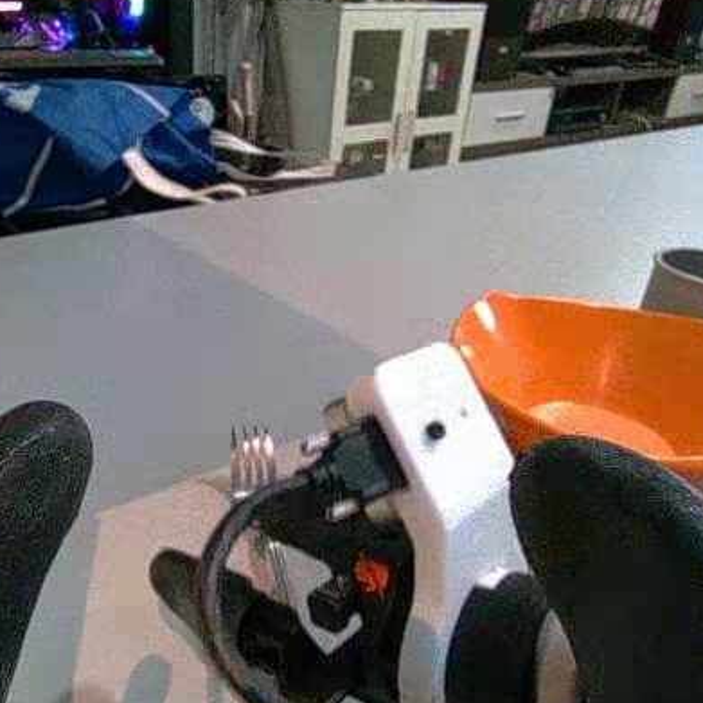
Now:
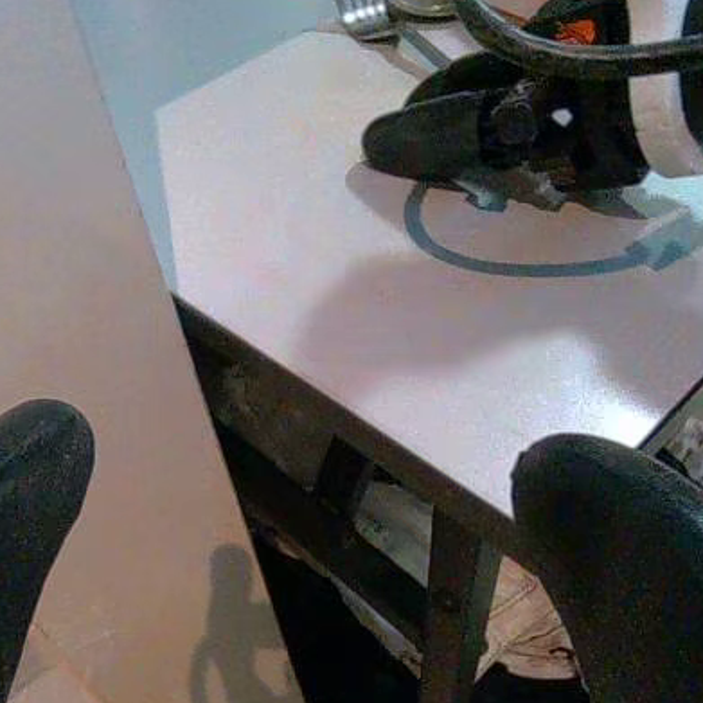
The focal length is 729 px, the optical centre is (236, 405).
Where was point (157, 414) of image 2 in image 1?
out of view
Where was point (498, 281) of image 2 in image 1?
out of view
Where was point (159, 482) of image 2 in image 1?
out of view
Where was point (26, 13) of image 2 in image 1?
out of view
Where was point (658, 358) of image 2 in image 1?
out of view
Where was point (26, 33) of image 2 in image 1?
out of view
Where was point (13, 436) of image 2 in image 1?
on the gripper
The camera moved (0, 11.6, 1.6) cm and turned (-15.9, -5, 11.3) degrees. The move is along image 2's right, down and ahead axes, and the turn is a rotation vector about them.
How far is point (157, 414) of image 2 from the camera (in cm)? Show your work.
Match in image 1: out of view, so can't triangulate
Depth ≈ 24.3 cm
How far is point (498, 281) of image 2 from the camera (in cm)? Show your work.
Match in image 1: out of view, so can't triangulate
Depth ≈ 22.6 cm
